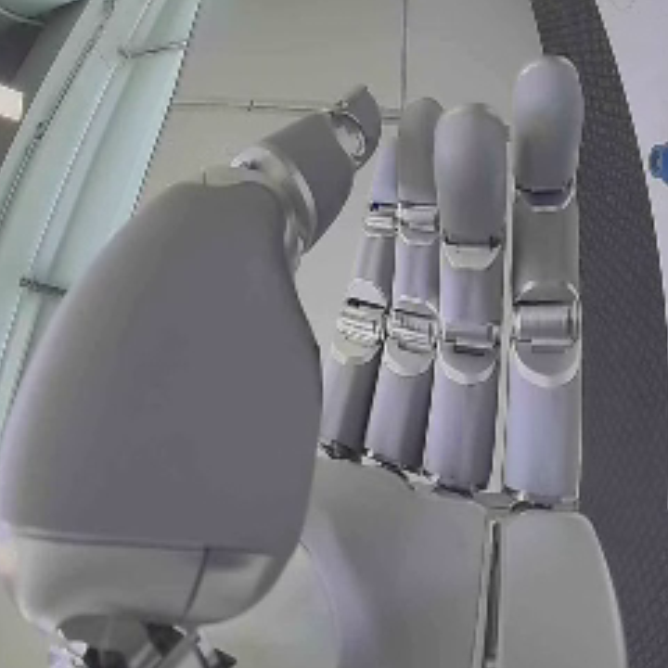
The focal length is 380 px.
What's the distance from my viewpoint to the spot at pixel (597, 343)? Give it in m.
=> approximately 0.3 m
What's the distance from my viewpoint to the spot at pixel (162, 134)? Give it in m.
=> approximately 1.3 m
What's the distance from my viewpoint to the spot at pixel (132, 160)? Give it in m.
=> approximately 1.5 m
What's the distance from my viewpoint to the spot at pixel (279, 34)? Give it in m.
=> approximately 1.2 m
What's the distance from my viewpoint to the spot at pixel (313, 26)? Give it in m.
=> approximately 1.2 m
What's the distance from my viewpoint to the spot at pixel (293, 32)? Give it in m.
=> approximately 1.2 m
The spot at pixel (313, 26) and the spot at pixel (132, 160): distance? Give it in m.
=> approximately 0.9 m
i need the depth for the spot at pixel (237, 23)
Give it in m.
=> approximately 1.3 m
